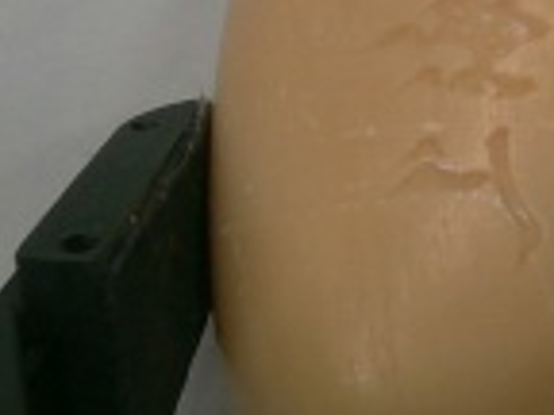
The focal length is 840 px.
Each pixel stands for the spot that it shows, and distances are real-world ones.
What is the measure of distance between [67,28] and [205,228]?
0.051 metres

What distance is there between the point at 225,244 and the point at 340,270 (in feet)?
0.048

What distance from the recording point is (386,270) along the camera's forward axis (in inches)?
3.01

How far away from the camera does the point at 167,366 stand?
82 millimetres

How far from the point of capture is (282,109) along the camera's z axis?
0.275 feet

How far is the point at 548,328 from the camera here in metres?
0.073

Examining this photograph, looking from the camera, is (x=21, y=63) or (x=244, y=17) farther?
(x=21, y=63)

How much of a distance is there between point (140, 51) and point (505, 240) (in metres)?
0.069

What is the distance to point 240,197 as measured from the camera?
0.280 feet

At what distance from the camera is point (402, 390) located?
74mm

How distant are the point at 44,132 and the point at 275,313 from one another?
2.23 inches

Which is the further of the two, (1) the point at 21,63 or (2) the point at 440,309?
(1) the point at 21,63

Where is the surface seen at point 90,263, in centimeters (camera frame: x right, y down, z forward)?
(-1.4, 0.4, 6.8)

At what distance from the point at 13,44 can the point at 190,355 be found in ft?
0.205

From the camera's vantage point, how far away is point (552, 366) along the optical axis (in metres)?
0.073

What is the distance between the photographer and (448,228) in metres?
0.076

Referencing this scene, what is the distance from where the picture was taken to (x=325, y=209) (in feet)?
0.260

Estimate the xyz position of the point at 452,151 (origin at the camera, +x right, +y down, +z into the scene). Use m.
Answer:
(0.017, -0.005, 0.078)

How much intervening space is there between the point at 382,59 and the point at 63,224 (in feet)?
0.111

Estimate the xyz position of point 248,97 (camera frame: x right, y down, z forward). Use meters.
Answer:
(-0.003, -0.011, 0.087)
